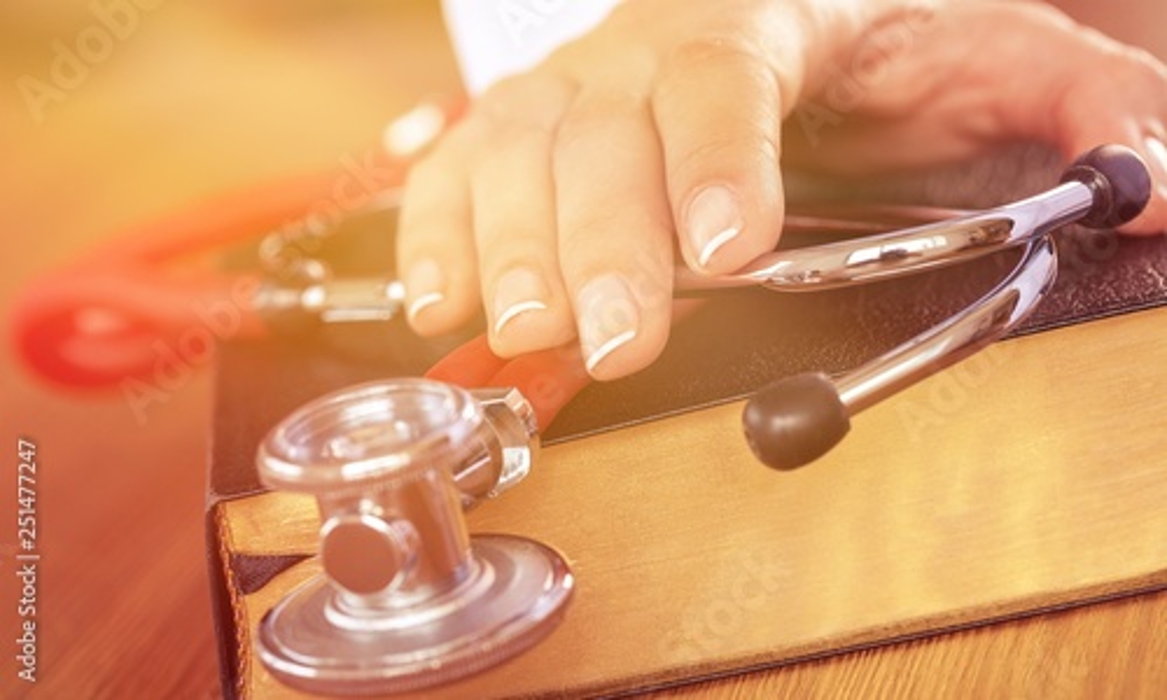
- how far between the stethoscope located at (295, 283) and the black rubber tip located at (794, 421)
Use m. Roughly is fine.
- 0.19 m
